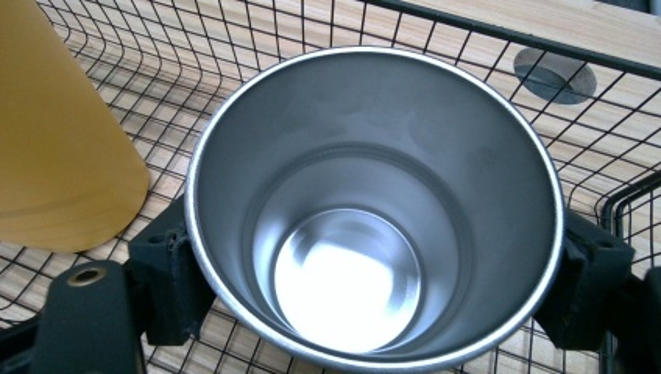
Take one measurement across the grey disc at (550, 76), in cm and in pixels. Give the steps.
Physical size ≈ 4.9 cm
Opposite edges: (514, 67), (595, 89)
Size in the image = √((595 − 514)² + (89 − 67)²) = 84 px
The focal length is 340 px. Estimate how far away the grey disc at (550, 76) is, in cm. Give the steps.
Depth = focal length × physical size / size in the image = 340 × 4.9 / 84 = 19.8 cm
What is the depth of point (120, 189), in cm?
13.8
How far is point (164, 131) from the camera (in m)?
0.180
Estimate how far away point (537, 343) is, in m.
0.139
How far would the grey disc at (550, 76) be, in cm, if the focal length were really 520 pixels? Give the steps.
Depth = focal length × physical size / size in the image = 520 × 4.9 / 84 = 30.3 cm
